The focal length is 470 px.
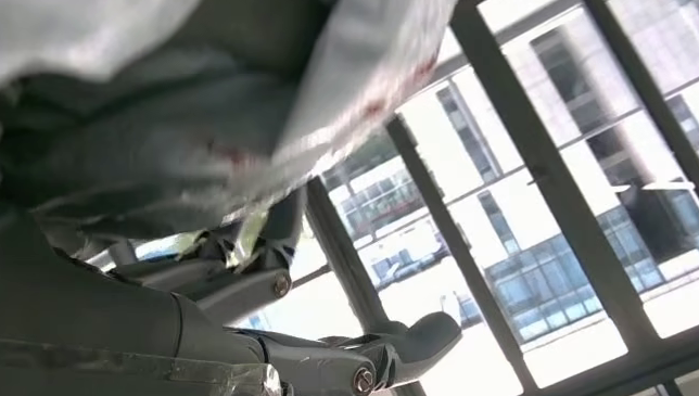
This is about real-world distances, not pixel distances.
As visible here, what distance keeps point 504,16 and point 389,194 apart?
40.24 inches

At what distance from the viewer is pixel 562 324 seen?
7.359 ft

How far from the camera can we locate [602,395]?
2149 mm

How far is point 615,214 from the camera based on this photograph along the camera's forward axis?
2.213 metres

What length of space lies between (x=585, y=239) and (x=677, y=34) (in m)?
1.005

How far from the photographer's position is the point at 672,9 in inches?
85.52

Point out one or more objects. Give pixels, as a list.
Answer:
- grey package [84,66]

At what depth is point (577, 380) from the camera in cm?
217.6

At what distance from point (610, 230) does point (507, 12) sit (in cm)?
113.8

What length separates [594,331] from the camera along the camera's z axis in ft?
7.258

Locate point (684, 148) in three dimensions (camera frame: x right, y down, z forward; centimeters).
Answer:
(149.0, -22.2, 214.6)

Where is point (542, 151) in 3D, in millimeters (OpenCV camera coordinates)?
(911, -221, 2264)

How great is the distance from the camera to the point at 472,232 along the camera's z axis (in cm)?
234.1

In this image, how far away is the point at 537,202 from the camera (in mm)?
2280

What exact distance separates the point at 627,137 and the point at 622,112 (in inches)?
4.66
